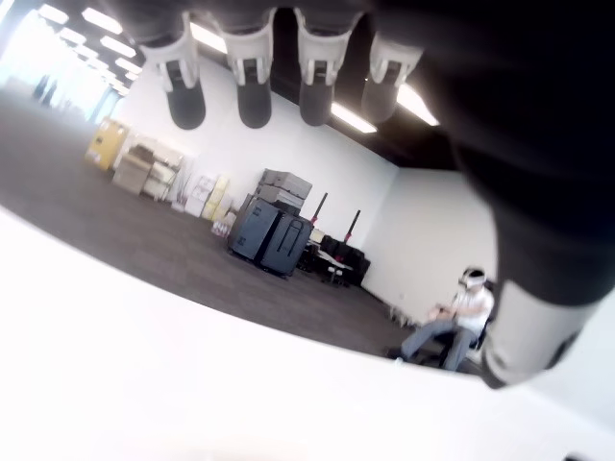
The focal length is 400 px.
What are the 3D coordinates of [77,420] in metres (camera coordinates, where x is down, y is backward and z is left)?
(0.103, -0.177, 0.129)

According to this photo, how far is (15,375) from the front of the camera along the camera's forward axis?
0.18m

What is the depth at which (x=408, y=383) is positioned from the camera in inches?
20.63

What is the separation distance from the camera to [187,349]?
35.5cm

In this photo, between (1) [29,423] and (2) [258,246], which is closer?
(1) [29,423]

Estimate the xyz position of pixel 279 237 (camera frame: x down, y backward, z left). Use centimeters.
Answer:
(-0.8, -454.3, 30.0)

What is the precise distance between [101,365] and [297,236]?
4.40 metres

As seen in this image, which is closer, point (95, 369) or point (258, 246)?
point (95, 369)

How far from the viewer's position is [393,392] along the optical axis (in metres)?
0.47

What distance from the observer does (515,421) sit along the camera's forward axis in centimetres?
48.5

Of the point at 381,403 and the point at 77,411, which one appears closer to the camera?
the point at 77,411

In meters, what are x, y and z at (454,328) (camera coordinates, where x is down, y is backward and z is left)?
(0.766, -3.166, -1.253)

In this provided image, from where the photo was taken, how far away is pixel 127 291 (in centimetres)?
40.9

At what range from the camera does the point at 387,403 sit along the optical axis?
1.375ft

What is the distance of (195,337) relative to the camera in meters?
0.39

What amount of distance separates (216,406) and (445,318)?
324.9 centimetres

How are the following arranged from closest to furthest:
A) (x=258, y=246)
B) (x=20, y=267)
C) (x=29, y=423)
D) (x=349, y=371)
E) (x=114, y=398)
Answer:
(x=29, y=423)
(x=114, y=398)
(x=20, y=267)
(x=349, y=371)
(x=258, y=246)

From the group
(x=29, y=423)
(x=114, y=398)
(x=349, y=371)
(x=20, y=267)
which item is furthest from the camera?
(x=349, y=371)

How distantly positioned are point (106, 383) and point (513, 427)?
20.21 inches

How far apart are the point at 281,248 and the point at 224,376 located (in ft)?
13.98

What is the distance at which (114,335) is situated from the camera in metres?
0.30

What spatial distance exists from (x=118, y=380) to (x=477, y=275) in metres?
3.36

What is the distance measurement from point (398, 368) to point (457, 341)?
283.0 centimetres
